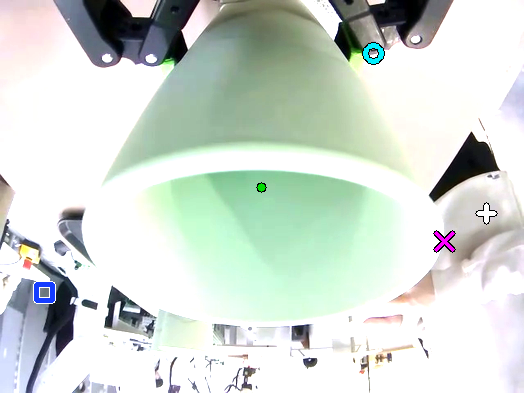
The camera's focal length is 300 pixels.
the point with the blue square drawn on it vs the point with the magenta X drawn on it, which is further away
point with the blue square drawn on it
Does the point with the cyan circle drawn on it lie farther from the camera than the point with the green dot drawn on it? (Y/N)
N
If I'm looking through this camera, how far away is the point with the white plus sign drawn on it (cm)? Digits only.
42.0
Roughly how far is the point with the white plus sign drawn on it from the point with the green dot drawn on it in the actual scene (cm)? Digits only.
49.3
